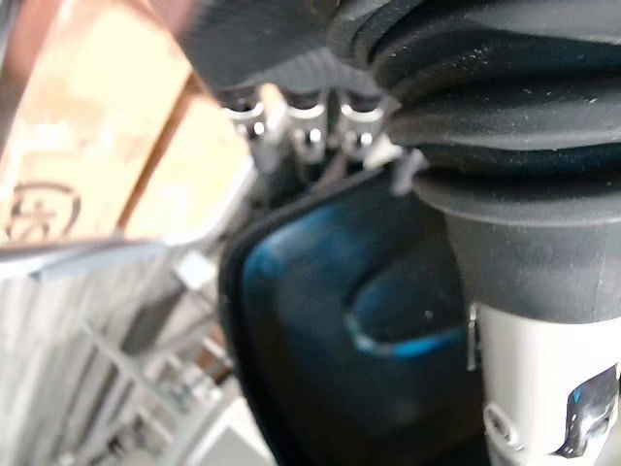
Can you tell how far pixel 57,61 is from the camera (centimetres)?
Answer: Approximately 23.8 cm.
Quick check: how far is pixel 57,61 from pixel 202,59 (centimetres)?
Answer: My estimate is 24.8 cm.
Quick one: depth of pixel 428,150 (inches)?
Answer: Its depth is about 2.6 in.
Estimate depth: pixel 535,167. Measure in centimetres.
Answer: 5.3 cm, roughly.
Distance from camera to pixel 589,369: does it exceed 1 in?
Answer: yes
